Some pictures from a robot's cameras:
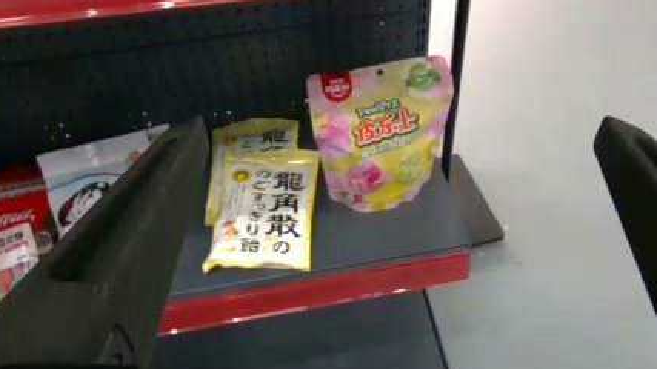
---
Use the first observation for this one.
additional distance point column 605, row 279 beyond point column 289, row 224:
53.5 centimetres
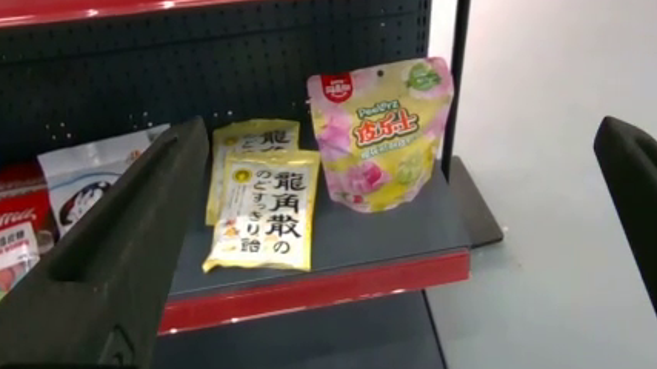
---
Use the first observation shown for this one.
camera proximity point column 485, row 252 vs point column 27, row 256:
point column 27, row 256
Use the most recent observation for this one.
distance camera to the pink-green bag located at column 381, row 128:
61.4 centimetres
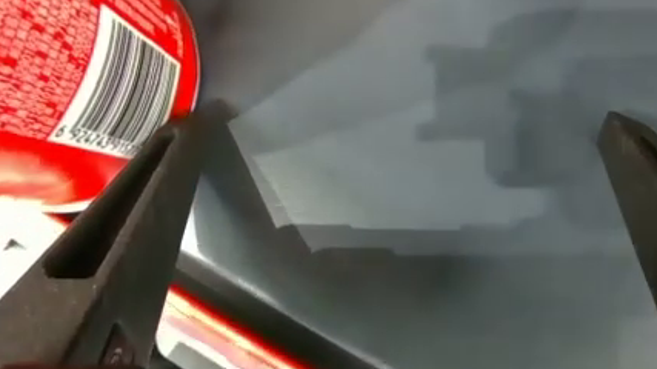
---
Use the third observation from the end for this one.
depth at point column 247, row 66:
75.5 centimetres
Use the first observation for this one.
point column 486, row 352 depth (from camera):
111.5 centimetres
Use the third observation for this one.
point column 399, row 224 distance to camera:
12.8 centimetres
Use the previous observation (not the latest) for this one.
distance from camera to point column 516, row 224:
131.1 centimetres
